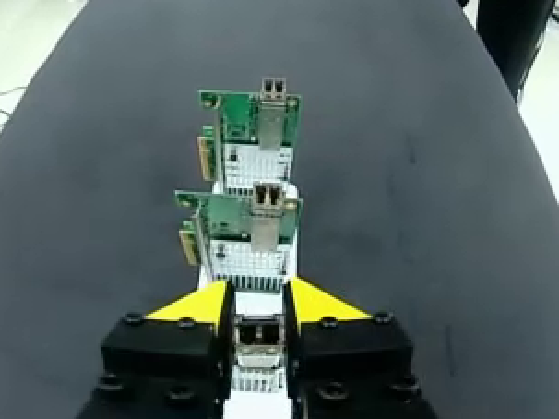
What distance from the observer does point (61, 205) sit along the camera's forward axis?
35.2 cm

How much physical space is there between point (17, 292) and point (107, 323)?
10.1 centimetres

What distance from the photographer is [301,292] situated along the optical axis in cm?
11.0

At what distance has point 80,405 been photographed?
25.8 centimetres

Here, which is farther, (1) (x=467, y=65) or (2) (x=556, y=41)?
(2) (x=556, y=41)

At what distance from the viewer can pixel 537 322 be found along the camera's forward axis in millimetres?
299

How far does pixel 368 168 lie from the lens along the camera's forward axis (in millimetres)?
388

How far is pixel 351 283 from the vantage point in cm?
32.6

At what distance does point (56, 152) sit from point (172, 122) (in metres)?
0.14

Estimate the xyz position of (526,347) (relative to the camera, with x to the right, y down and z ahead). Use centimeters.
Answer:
(22.1, 13.6, 28.7)

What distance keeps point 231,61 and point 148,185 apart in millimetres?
207

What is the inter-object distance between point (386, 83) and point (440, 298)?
10.77 inches

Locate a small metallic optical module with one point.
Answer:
[257,346]

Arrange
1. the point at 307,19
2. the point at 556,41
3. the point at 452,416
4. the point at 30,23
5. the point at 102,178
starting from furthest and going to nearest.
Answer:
the point at 556,41 > the point at 30,23 > the point at 307,19 > the point at 102,178 > the point at 452,416

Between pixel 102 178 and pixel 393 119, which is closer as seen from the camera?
pixel 102 178

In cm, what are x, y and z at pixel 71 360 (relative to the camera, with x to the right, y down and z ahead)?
(-16.9, 13.4, 27.6)

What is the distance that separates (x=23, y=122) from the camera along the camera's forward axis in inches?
16.08

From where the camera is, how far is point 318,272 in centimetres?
33.1
